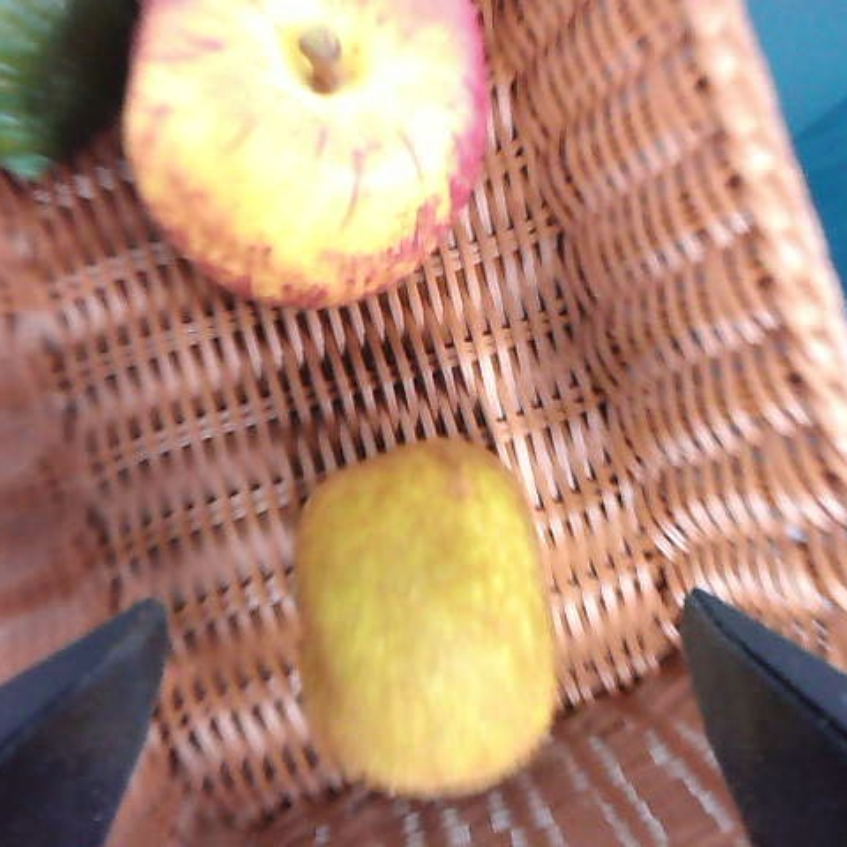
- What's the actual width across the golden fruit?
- approx. 4.9 cm
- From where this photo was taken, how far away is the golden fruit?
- approx. 15.0 cm
